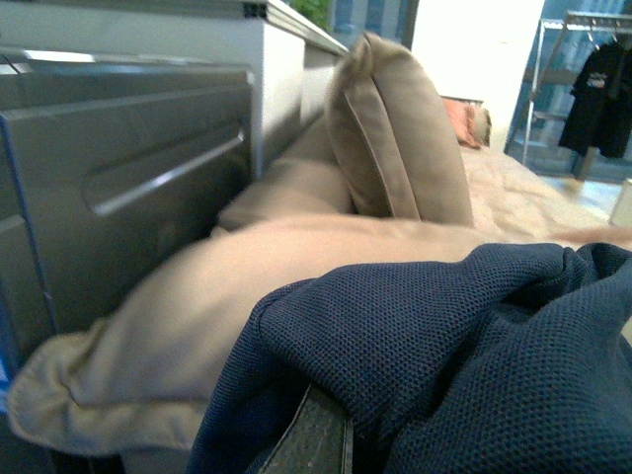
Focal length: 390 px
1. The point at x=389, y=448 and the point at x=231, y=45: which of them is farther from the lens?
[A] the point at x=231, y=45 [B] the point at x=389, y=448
[A]
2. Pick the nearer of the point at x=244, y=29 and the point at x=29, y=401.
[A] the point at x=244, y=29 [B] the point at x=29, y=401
[B]
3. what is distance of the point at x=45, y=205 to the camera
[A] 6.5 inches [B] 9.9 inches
[B]
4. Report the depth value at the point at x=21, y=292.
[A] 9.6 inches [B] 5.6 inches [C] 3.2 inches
[A]
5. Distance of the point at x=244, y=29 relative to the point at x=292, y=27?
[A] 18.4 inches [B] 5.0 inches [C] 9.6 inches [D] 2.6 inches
[C]
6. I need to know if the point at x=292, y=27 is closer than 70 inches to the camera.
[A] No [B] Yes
[B]
